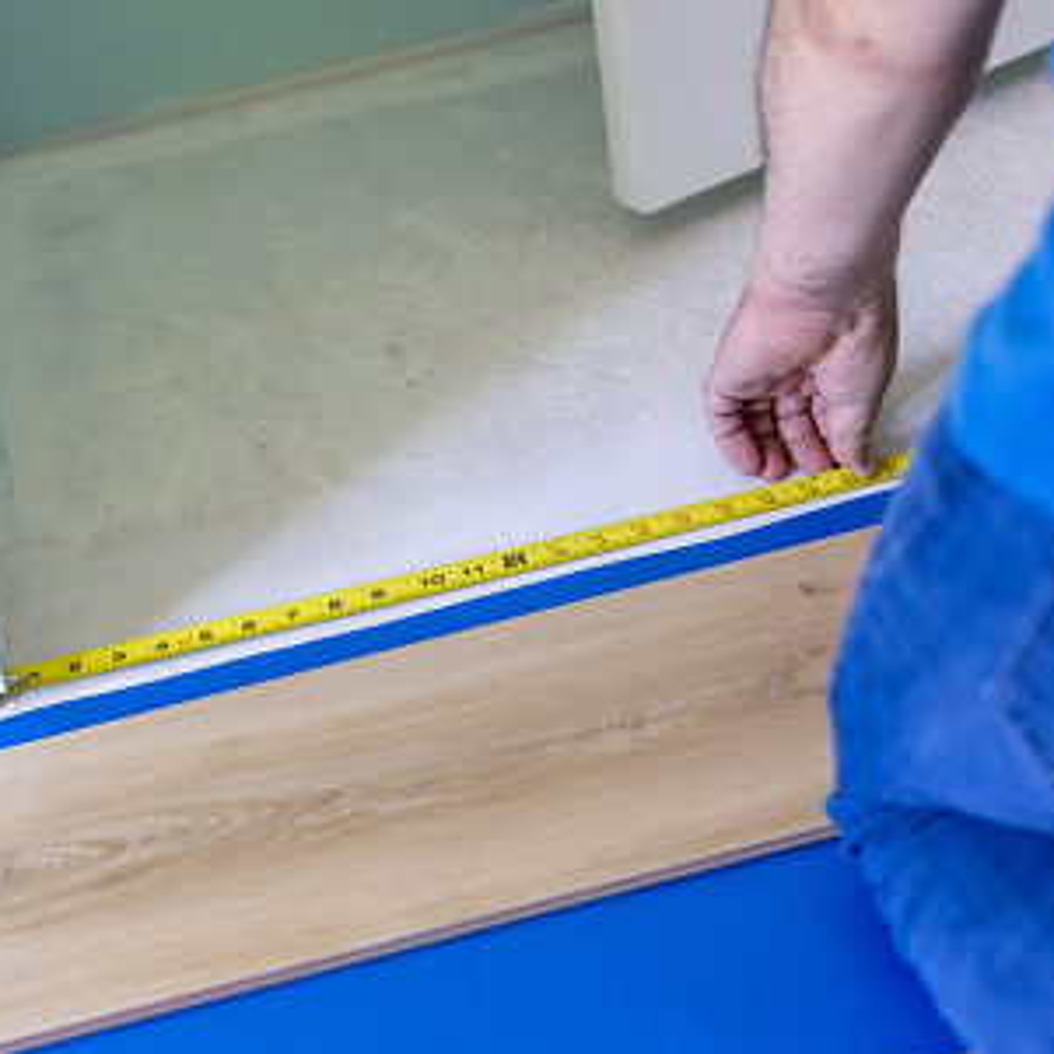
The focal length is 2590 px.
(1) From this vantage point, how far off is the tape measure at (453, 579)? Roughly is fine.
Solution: Estimated at 1.5 metres.
